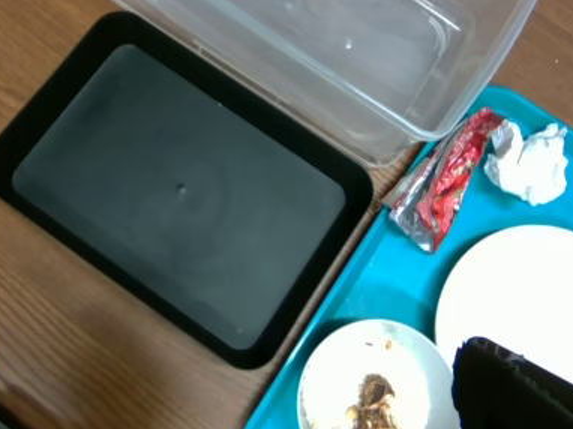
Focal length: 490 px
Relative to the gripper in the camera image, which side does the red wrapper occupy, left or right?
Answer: Right
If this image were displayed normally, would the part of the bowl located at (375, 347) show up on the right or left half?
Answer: Right
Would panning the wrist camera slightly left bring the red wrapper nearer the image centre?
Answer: No
